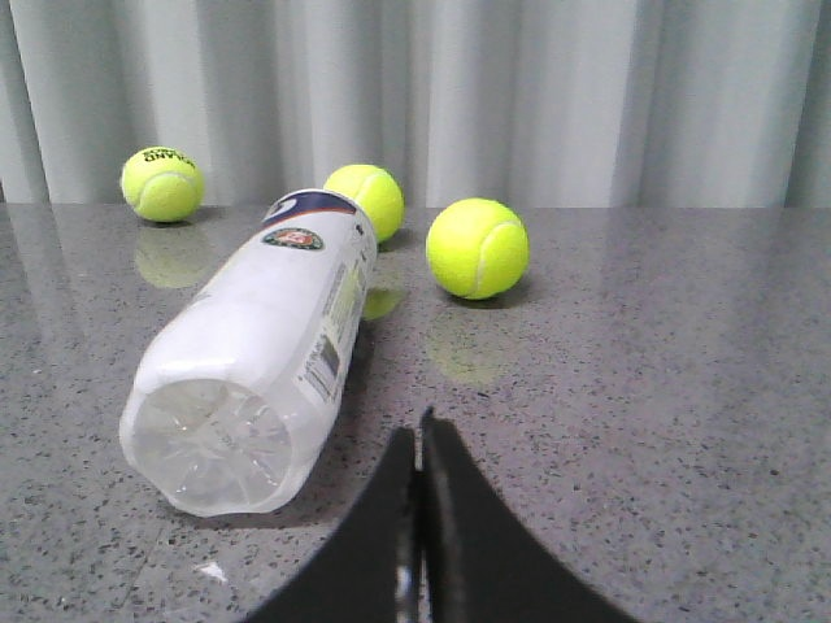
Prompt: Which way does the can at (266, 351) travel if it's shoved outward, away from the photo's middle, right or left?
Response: Left.

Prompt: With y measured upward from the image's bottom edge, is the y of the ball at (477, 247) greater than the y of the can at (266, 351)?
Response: Yes.

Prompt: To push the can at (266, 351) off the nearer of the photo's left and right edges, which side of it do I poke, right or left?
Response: Right.

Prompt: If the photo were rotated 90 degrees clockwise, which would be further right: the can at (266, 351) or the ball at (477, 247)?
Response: The ball.

